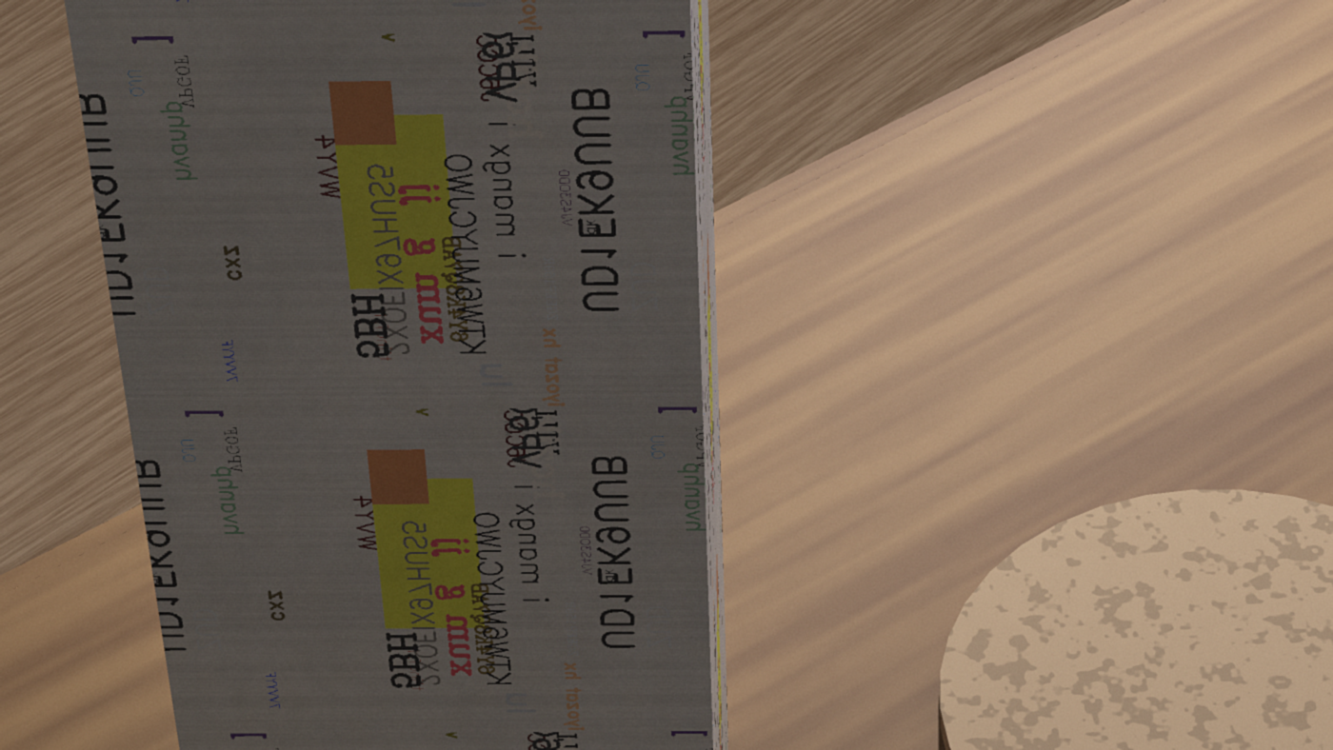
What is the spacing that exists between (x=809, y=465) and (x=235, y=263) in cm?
21.6

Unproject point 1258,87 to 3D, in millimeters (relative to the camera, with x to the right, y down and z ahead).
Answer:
(106, -52, 771)

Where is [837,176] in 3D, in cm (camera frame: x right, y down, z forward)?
(3.0, -3.5, 75.6)

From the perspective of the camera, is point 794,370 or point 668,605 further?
point 794,370

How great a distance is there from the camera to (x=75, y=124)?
2735 mm

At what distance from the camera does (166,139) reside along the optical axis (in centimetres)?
48.9

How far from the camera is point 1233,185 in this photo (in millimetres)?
752

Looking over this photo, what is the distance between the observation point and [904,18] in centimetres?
279.2

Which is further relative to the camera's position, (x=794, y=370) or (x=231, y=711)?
(x=794, y=370)

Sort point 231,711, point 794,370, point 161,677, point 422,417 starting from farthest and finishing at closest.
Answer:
point 794,370, point 161,677, point 231,711, point 422,417

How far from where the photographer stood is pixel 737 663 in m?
0.67

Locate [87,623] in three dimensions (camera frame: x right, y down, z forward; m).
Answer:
(-0.091, 0.039, 0.680)

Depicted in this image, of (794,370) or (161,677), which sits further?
(794,370)

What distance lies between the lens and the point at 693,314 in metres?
0.51

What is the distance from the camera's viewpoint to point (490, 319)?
506mm

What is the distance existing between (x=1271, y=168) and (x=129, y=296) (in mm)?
302

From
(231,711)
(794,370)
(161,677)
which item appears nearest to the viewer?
(231,711)

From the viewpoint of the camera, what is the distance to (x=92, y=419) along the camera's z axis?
253.1cm

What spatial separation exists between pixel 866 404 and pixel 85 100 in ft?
0.82

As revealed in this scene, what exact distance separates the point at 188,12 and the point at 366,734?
0.12 meters

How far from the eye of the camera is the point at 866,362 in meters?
0.72

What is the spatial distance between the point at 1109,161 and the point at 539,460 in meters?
0.26

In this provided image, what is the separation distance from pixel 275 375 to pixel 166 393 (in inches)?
0.54
